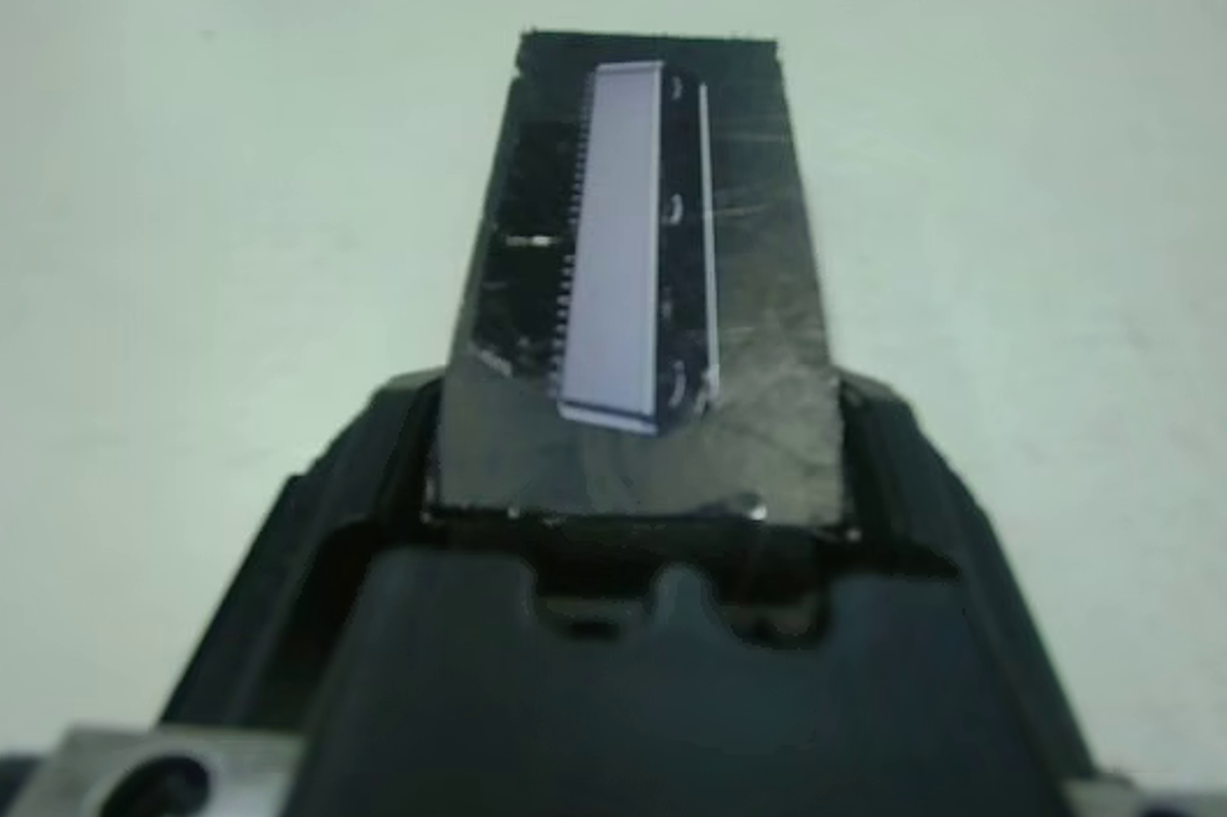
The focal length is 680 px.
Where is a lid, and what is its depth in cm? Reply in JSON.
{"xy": [634, 254], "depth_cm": 9.8}
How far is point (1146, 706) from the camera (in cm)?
9.6
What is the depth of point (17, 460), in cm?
11.0
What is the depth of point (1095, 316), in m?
0.14
